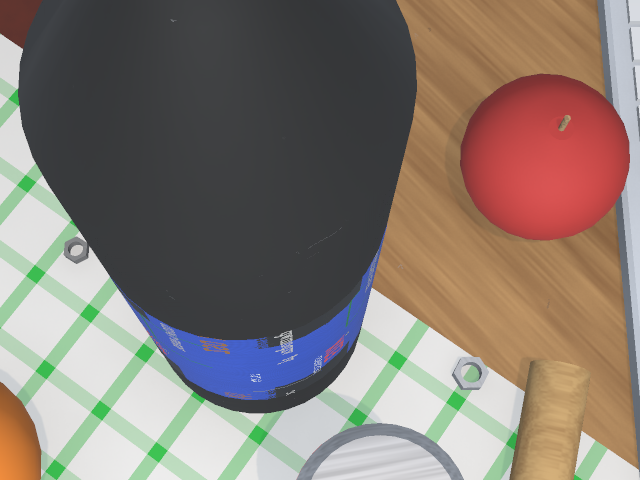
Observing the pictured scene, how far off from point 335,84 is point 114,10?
4.5 centimetres

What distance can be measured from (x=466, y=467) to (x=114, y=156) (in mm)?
277

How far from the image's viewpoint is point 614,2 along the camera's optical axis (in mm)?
493

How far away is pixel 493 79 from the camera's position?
0.497 meters

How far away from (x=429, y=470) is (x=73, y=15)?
0.566 feet

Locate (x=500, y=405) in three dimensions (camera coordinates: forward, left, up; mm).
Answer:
(452, -75, -69)

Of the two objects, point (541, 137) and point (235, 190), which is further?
point (541, 137)

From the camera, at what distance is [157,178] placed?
210 mm

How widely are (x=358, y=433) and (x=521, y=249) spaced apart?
0.183 m

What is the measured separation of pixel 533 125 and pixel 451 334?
9.8 cm

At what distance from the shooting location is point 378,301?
18.26 inches

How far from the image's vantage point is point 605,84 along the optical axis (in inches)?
19.42

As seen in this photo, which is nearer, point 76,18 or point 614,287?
point 76,18

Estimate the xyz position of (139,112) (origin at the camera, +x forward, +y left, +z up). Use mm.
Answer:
(200, 33, 24)

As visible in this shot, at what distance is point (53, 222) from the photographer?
0.472m

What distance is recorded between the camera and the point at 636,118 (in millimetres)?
477

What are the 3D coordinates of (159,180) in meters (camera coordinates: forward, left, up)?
(0.210, 0.031, 0.012)

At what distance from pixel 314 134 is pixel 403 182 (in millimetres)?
274

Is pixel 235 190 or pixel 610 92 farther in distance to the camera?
pixel 610 92

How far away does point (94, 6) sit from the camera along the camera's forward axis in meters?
0.194

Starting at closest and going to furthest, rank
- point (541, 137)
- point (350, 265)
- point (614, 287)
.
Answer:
point (350, 265) < point (541, 137) < point (614, 287)

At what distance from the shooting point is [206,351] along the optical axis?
1.056ft

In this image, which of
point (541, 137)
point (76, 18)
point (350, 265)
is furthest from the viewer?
point (541, 137)
